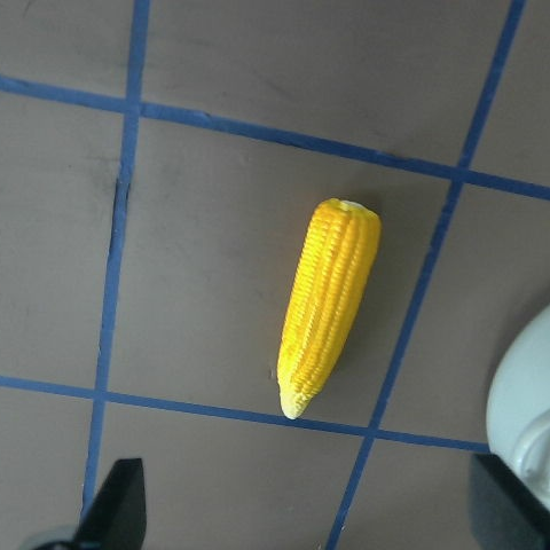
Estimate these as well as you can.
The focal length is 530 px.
The side-to-side move that centers the gripper on the corn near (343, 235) is 4.4 cm right.
Relative to the camera, the corn sits at a depth of 36.5 cm.
In the gripper's camera frame, the direction toward the corn is up.
